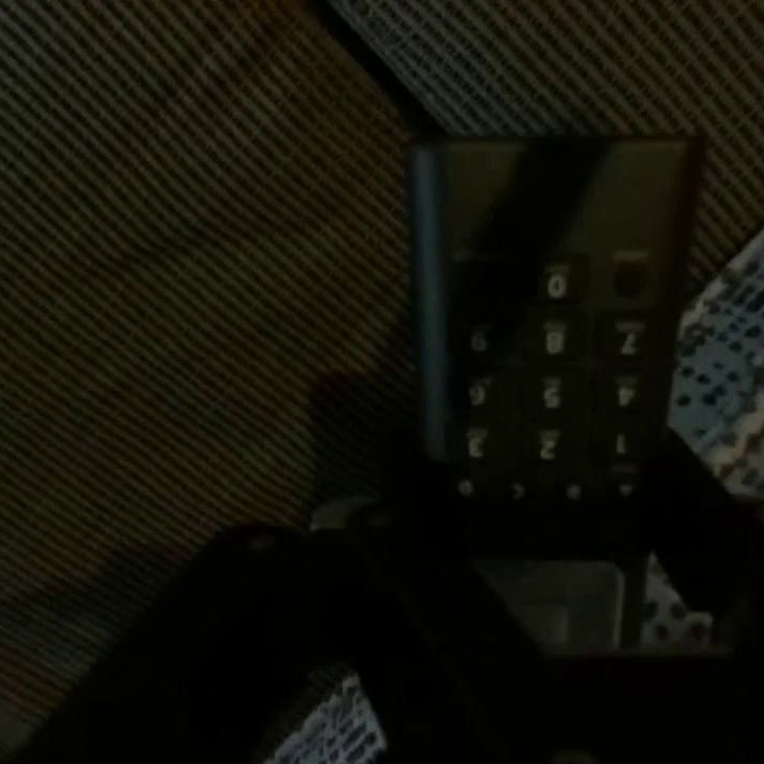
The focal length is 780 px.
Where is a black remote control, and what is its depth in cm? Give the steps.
Location: (552, 219)
Opposite edges: (554, 139), (554, 500)
Span in the image = 500 - 139 = 361 px
Real span ≈ 6.5 cm
Distance = focal length * real span / span in the image = 780 * 6.5 / 361 = 14.0 cm
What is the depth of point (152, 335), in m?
0.316
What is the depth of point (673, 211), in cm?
12.7
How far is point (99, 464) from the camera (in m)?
0.336
